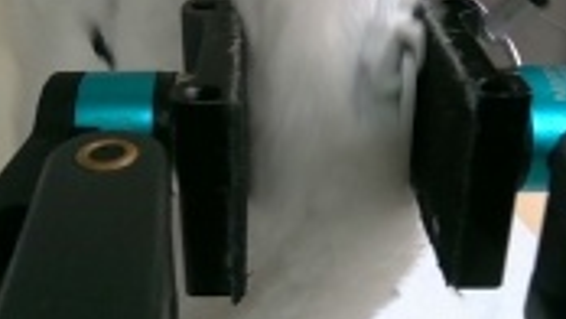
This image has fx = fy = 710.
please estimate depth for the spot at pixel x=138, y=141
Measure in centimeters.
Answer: Its depth is about 7.5 centimeters.
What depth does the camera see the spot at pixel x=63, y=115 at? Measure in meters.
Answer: Maybe 0.085 meters.
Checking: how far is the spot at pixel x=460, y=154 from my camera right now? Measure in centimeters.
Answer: It's roughly 8.4 centimeters from the lens.
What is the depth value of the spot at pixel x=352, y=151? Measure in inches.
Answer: 4.0 inches.
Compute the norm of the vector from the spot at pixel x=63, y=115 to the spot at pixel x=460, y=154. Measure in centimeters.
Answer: They're about 4.8 centimeters apart.
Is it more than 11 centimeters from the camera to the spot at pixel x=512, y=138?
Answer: no
